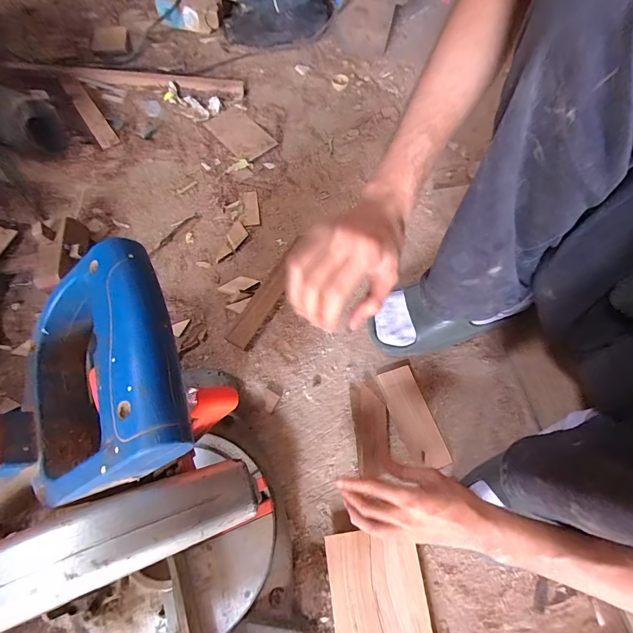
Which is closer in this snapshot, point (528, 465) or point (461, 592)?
point (528, 465)

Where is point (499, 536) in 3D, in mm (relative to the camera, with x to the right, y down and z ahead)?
(187, 226, 376)

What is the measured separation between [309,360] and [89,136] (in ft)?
2.109

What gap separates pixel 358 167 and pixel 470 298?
1.442 feet

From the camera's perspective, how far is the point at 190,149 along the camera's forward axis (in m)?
0.745

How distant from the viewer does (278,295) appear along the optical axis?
1.969 ft

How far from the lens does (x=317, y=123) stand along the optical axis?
78.1cm

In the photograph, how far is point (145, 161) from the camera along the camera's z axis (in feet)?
2.394

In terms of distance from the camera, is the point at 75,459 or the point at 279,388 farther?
the point at 279,388

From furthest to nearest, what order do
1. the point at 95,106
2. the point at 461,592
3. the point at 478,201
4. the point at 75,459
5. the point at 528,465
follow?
the point at 95,106 > the point at 461,592 > the point at 528,465 > the point at 478,201 > the point at 75,459

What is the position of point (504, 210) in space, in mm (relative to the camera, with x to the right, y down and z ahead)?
(164, -92, 321)

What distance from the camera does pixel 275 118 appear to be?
781 millimetres

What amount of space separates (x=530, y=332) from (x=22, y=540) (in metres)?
0.631

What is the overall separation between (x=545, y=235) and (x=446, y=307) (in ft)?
0.411

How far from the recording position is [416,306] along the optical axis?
56.2 centimetres

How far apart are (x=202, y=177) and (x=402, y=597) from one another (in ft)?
2.425

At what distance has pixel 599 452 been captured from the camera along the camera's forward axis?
323 mm

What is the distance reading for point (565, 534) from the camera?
351 mm

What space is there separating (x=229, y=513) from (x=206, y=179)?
2.107 ft

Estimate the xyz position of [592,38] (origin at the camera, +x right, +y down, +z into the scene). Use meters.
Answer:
(0.152, -0.153, 0.201)

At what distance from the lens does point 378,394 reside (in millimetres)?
546

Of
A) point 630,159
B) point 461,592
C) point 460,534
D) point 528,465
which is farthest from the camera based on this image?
point 461,592

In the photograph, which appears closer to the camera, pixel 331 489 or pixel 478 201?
pixel 478 201
